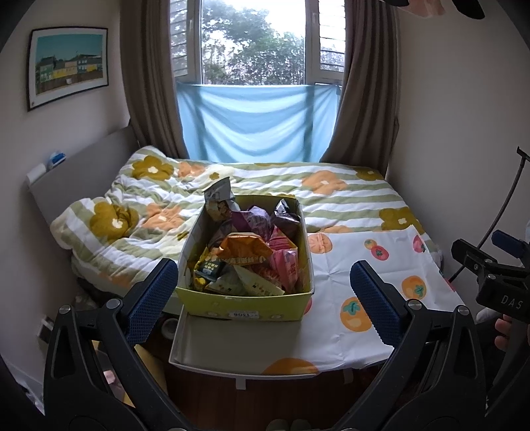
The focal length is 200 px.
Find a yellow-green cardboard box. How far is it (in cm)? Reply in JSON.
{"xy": [245, 303], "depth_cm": 34.5}
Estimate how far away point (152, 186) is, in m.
1.179
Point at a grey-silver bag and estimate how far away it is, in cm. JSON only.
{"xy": [219, 199], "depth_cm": 51.3}
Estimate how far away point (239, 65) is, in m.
1.389
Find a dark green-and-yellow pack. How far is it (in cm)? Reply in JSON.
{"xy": [207, 269], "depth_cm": 41.7}
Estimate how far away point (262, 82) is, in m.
1.463
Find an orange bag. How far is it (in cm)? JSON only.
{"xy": [243, 248], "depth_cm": 38.6}
